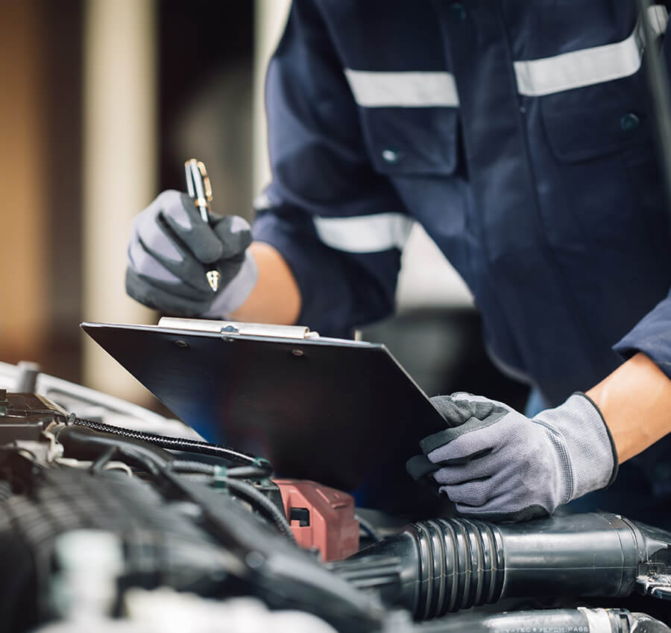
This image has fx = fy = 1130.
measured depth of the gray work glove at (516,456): 0.783 meters
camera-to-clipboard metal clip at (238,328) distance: 0.748 meters
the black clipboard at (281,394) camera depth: 0.767 meters
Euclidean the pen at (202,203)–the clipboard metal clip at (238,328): 0.304 meters
